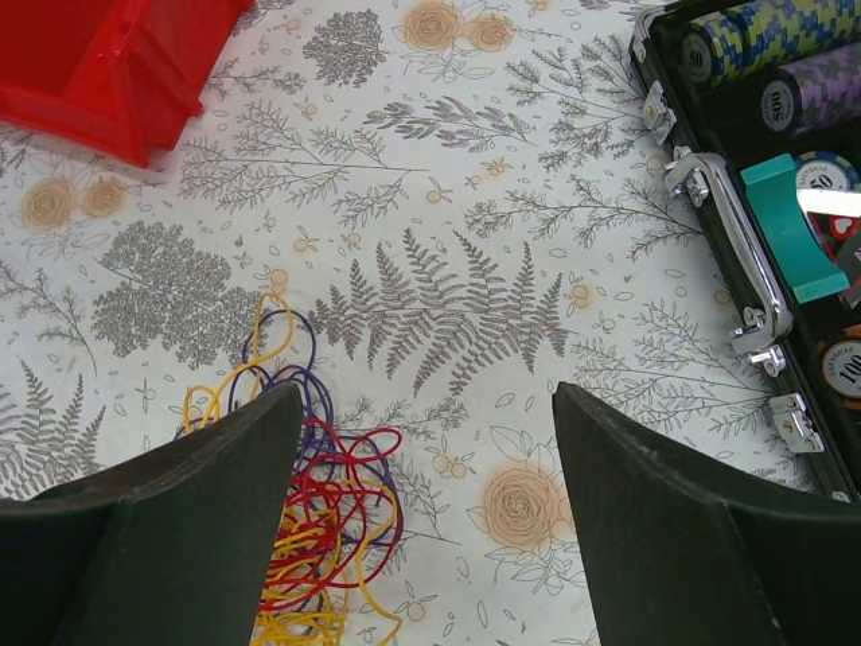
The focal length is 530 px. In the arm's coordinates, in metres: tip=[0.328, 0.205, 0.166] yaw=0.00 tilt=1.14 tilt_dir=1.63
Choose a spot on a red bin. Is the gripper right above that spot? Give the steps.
Red bin: pixel (154, 59)
Going straight down, the gripper lands at: (461, 433)
Offset right in the picture ≈ -0.173 m
Offset up in the picture ≈ 0.209 m
Picture right, in the arm's axes = (cos(yaw), sin(yaw)) = (cos(0.00), sin(0.00)) = (1.000, 0.000)
Picture up, in the arm's axes = (-sin(yaw), cos(yaw)) = (0.000, 1.000)
Move = offset right × picture right + offset up × picture up = -0.173 × (1.000, 0.000) + 0.209 × (0.000, 1.000) = (-0.173, 0.209) m
Goal = tip + move = (0.328, 0.205) + (-0.173, 0.209) = (0.155, 0.414) m
Length of the move = √((-0.173)² + 0.209²) = 0.271 m
Lined up (within 0.02 m)? 0.271 ≥ 0.02, so no
